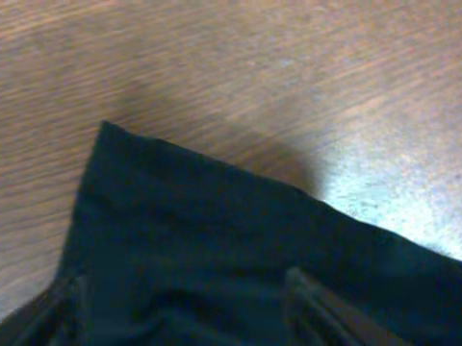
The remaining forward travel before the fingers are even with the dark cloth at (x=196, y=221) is 6 centimetres.
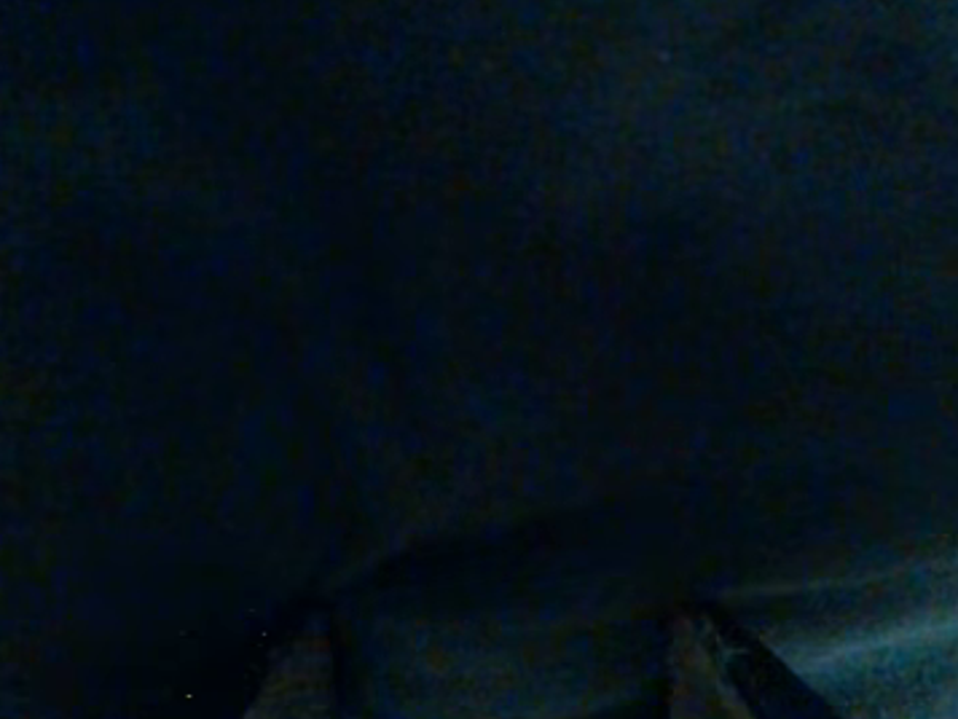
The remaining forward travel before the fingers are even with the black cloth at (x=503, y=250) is 3 centimetres.
